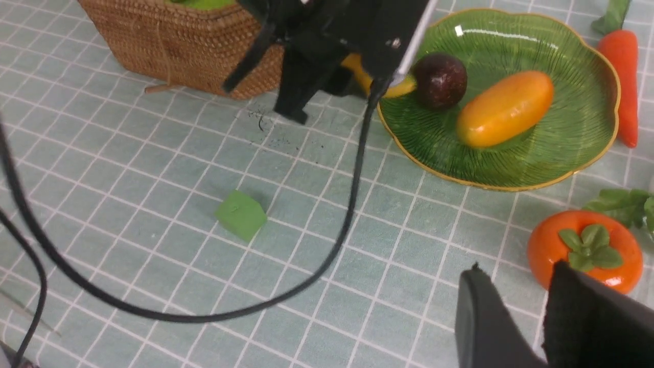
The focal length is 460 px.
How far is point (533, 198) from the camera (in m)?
0.48
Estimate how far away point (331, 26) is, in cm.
31.3
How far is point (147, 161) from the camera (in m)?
0.57
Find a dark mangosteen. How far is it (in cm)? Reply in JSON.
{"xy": [440, 81], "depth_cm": 49.7}
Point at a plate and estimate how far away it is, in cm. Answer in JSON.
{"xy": [573, 127], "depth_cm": 50.6}
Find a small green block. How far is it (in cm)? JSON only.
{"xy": [240, 214], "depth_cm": 47.4}
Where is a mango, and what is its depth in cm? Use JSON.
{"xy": [503, 108], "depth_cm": 46.1}
